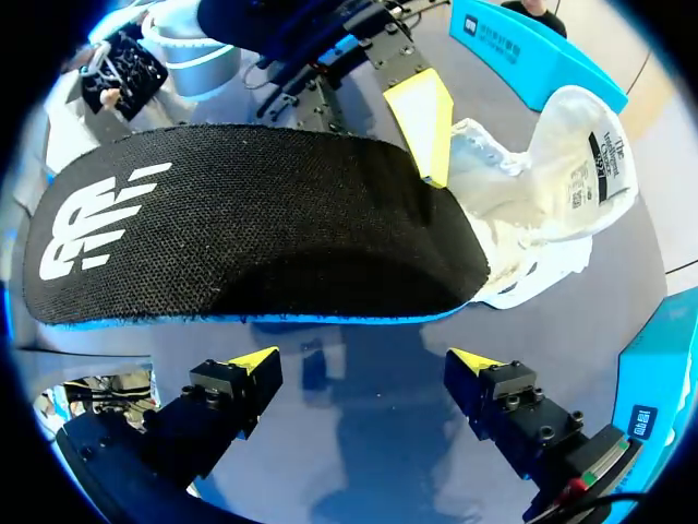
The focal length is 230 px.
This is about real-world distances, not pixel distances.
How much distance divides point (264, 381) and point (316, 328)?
0.108 meters

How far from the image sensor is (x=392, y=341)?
18.6cm

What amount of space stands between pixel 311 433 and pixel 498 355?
0.189 metres

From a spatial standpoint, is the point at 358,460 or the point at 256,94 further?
the point at 256,94

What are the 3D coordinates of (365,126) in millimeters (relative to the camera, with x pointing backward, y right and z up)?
(-243, 3, 175)

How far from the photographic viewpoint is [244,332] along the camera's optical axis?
0.650 ft

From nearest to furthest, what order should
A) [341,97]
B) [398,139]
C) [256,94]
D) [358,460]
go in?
[358,460], [398,139], [341,97], [256,94]

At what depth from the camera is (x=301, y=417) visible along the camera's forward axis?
175 millimetres

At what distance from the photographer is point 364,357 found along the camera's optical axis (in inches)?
7.29

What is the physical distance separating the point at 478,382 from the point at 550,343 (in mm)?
182

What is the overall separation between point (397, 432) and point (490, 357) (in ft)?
0.354

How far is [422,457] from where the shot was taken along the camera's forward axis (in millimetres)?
156

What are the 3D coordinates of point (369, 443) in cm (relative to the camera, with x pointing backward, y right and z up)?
(-16.5, 0.5, -16.0)

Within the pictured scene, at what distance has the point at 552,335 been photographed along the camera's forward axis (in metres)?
0.170

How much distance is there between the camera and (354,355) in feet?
0.611

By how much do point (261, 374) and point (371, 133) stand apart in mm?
263

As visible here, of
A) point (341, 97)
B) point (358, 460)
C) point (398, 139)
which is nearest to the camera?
point (358, 460)

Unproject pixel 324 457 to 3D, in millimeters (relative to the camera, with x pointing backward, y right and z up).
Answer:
(-163, -38, -183)

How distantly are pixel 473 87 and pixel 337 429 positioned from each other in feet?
1.613

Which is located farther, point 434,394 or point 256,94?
point 256,94

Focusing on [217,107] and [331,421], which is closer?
[331,421]

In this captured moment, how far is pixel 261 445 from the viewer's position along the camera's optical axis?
169 millimetres

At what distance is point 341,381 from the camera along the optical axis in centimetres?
18.2
